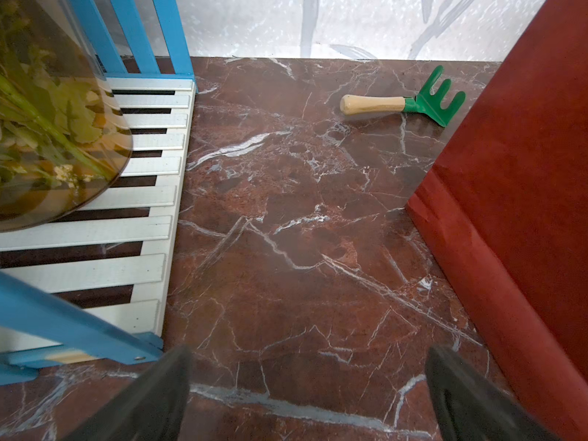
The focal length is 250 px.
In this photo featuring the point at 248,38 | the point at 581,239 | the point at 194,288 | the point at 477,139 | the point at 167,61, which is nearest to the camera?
the point at 581,239

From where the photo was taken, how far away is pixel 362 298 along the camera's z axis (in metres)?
0.198

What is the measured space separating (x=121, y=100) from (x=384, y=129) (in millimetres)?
306

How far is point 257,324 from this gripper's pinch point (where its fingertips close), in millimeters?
97

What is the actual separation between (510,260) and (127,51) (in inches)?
19.54

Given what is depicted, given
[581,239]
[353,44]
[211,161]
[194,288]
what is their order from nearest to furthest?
1. [581,239]
2. [194,288]
3. [211,161]
4. [353,44]

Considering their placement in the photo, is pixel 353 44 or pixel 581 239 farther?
pixel 353 44

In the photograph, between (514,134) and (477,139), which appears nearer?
(514,134)

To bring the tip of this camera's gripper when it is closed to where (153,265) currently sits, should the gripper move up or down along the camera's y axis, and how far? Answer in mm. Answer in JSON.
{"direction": "up", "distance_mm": 20}

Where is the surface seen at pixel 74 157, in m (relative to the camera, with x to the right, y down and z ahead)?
(-0.169, -0.046, 0.201)

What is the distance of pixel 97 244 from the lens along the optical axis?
0.195 m

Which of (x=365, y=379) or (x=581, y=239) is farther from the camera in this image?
(x=365, y=379)

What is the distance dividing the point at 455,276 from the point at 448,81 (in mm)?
250

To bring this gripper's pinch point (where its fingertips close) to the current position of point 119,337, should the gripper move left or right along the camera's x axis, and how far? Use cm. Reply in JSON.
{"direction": "left", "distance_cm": 8.9}

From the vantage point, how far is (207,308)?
0.188 m

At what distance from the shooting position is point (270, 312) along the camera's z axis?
0.189 m

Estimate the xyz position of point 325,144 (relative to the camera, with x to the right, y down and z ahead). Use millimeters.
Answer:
(38, -84, 290)

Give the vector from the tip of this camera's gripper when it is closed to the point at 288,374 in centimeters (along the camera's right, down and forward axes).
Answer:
(-0.9, 4.8, 7.3)

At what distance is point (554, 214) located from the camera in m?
0.120

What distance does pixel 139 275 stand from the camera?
0.589ft

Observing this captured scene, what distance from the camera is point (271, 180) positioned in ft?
0.840

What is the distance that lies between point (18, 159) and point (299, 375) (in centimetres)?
24.0

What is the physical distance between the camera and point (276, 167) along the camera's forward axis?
26.6cm

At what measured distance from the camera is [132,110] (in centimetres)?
27.5

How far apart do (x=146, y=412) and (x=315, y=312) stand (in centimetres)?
13.2

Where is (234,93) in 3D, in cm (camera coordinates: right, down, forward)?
(-7.7, -15.6, 32.9)

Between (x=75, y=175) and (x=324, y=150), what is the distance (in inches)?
8.90
